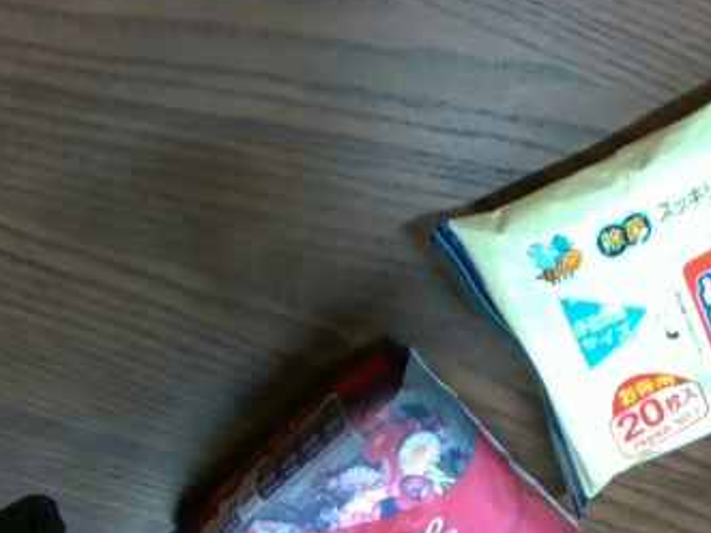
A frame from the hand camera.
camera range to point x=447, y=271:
0.271 m.
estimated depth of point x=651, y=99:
0.261 m.
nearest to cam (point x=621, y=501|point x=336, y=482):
Point x=336, y=482.
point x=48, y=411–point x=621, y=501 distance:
0.240 m.
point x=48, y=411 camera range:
0.275 m.
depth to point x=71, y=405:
0.275 m.
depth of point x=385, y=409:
0.219 m.
